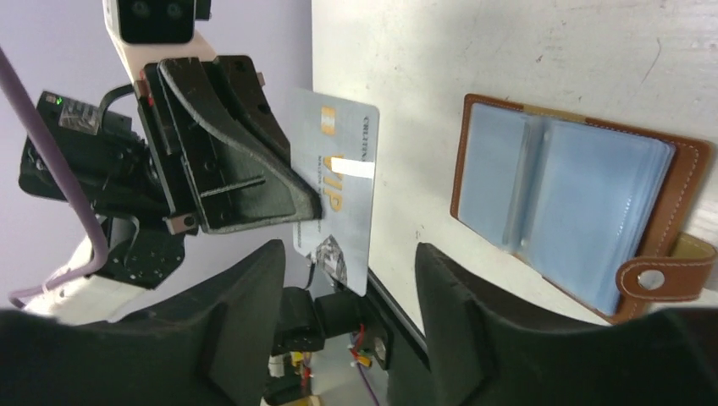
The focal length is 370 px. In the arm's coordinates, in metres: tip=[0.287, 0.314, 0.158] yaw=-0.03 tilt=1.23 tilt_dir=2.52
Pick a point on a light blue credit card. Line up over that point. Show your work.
Light blue credit card: at (339, 186)
Going straight down, the gripper lands at: (368, 243)
Gap right in the image ≈ -0.016 m
Gap up in the image ≈ 0.022 m
Image right, in the arm's axes = (cos(yaw), sin(yaw)) = (cos(-0.03), sin(-0.03)) = (1.000, -0.030)
Image up, in the arm's axes = (-sin(yaw), cos(yaw)) = (0.030, 1.000)
Move = gap right × image right + gap up × image up = -0.016 × (1.000, -0.030) + 0.022 × (0.030, 1.000) = (-0.015, 0.022) m
Goal = tip + move = (0.287, 0.314) + (-0.015, 0.022) = (0.272, 0.336) m
Length of the move = √((-0.015)² + 0.022²) = 0.027 m
Lined up before moving (within 0.02 m)? 0.027 ≥ 0.02, so no
